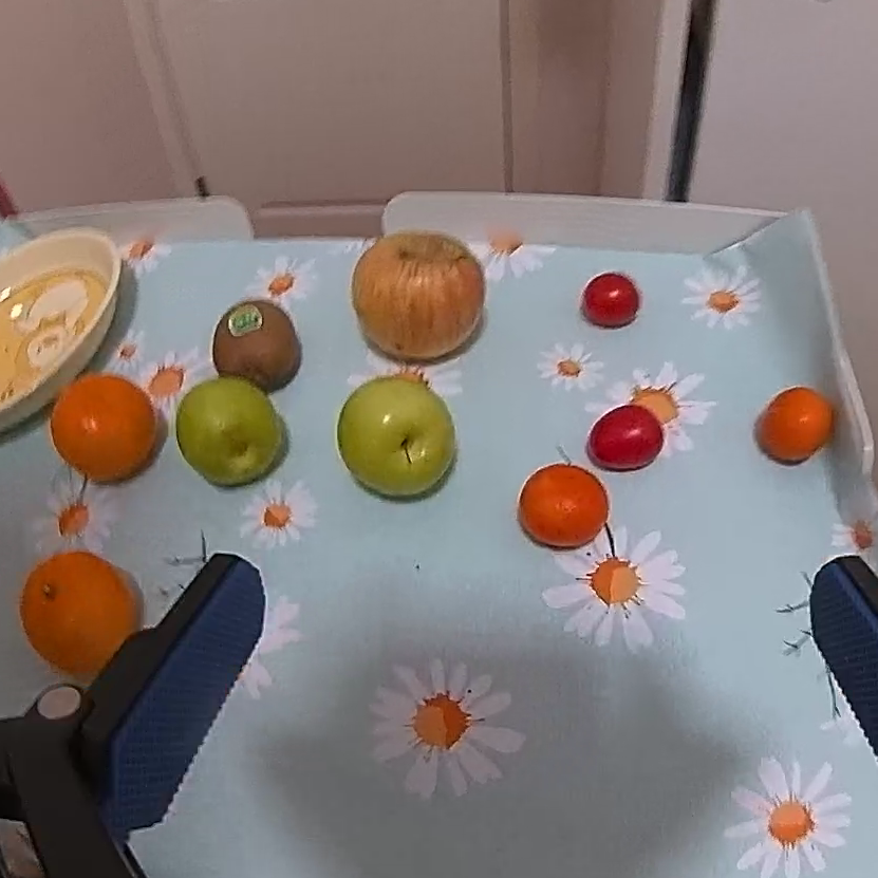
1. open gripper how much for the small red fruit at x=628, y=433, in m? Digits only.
0.035
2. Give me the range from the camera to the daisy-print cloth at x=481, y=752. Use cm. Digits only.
22.0
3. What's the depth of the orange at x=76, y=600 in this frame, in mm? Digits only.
212
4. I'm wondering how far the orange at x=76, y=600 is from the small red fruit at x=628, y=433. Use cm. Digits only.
26.0
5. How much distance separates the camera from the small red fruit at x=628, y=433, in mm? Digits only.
298
